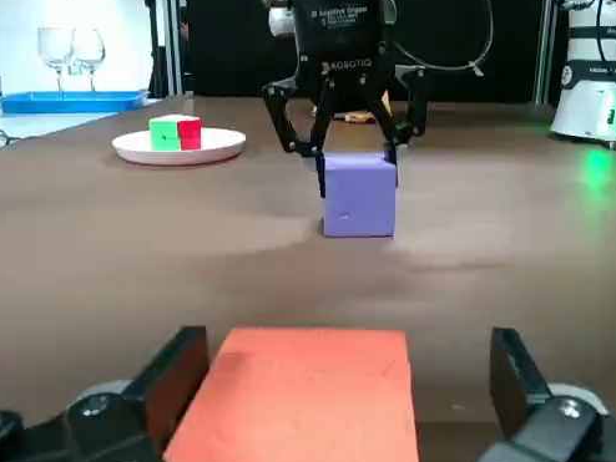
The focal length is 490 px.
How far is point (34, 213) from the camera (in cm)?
44.6
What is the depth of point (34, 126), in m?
0.934
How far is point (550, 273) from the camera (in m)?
0.356
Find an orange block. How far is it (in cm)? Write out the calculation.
Pixel: (311, 396)
Edges: (195, 398), (413, 398)
Size in pixels = 413 - 195 = 218 px
Real size: about 6.1 cm
Depth = focal length * real size / size in pixels = 490 * 6.1 / 218 = 13.7 cm
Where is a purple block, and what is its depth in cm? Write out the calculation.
Pixel: (359, 193)
Edges: (360, 153), (360, 235)
Size in pixels = 235 - 153 = 82 px
Real size: about 7.0 cm
Depth = focal length * real size / size in pixels = 490 * 7.0 / 82 = 41.8 cm
